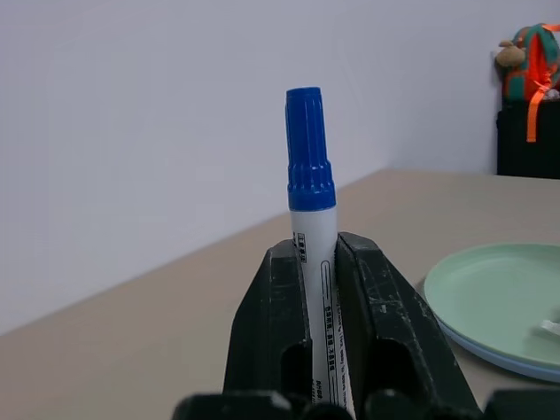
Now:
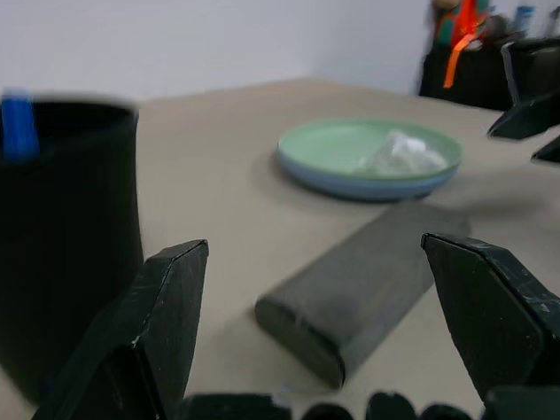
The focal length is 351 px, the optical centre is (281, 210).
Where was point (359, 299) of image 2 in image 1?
out of view
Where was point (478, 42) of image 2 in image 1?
[555, 92]
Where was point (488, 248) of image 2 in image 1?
on the gripper
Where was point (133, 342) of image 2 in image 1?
on the gripper
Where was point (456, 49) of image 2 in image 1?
[533, 102]
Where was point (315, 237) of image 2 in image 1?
out of view
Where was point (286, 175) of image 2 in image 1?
hidden
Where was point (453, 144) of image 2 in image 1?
out of view
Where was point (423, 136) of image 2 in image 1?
out of view
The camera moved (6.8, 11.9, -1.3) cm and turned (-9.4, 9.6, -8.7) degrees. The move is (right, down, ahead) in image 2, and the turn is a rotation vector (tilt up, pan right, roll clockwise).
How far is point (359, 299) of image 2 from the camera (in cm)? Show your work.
Match in image 1: out of view, so can't triangulate
Estimated depth ~ 17.7 cm
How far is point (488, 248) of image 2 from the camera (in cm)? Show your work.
Match in image 1: it moves with the camera, so can't triangulate
Estimated depth ~ 7.9 cm
